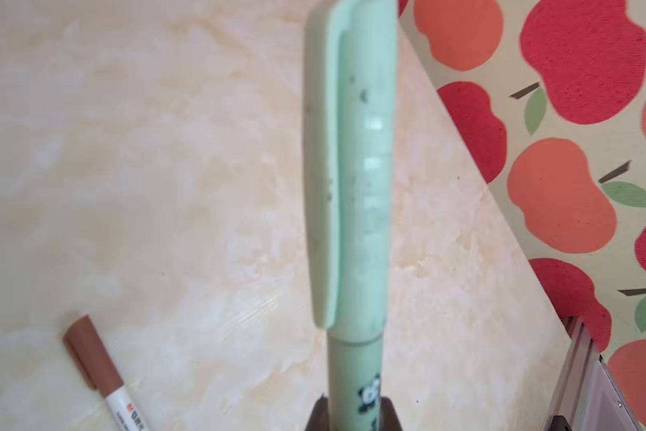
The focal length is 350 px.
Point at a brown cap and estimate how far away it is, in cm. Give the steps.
Position in the image: (82, 341)
Edge pixels: (73, 323), (110, 393)
Size in pixels = √((110 - 73)² + (393 - 323)²) = 79 px
Physical size ≈ 4.1 cm
Distance from the camera = focal length × physical size / size in pixels = 350 × 4.1 / 79 = 18.2 cm
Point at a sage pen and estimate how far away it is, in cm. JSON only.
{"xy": [350, 41], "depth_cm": 5.1}
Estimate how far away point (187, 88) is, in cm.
29.4
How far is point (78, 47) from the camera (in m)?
0.25
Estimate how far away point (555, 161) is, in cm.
55.5
